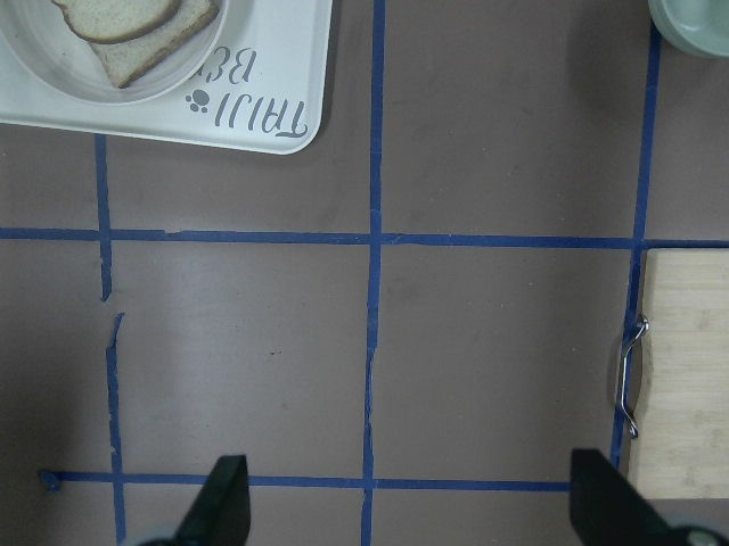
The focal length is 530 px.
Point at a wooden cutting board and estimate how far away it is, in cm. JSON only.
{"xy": [679, 454], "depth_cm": 49.1}
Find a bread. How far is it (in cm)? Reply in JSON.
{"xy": [99, 22], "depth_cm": 44.4}
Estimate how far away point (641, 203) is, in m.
0.47
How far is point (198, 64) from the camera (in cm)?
44.6
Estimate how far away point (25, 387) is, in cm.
49.8
